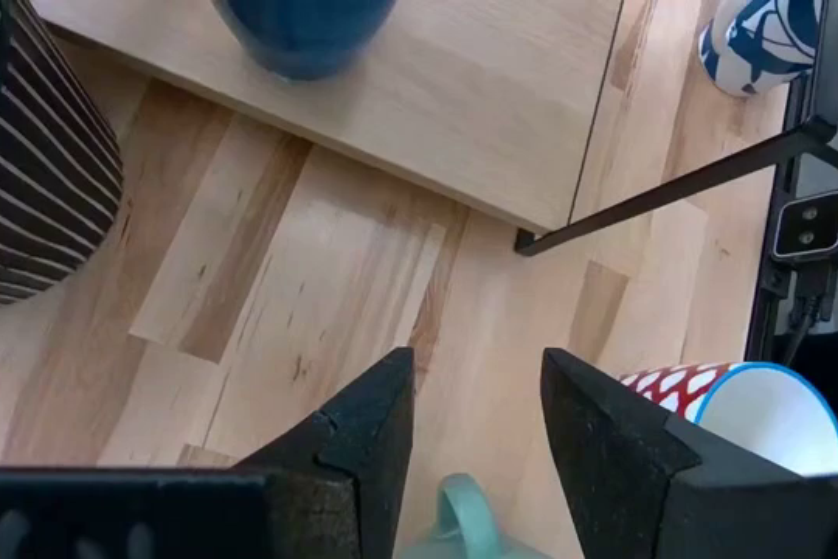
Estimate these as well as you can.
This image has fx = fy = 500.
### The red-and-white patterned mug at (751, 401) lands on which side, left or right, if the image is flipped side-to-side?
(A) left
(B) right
(A)

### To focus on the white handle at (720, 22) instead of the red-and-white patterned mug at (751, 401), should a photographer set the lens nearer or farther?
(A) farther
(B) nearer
(A)

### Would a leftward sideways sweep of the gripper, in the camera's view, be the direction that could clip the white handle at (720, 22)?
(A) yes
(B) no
(B)

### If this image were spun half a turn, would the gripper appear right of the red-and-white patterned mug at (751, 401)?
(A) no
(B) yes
(B)

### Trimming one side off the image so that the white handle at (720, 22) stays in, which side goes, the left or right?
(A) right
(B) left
(B)

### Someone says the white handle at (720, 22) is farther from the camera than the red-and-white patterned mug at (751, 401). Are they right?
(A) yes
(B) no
(A)

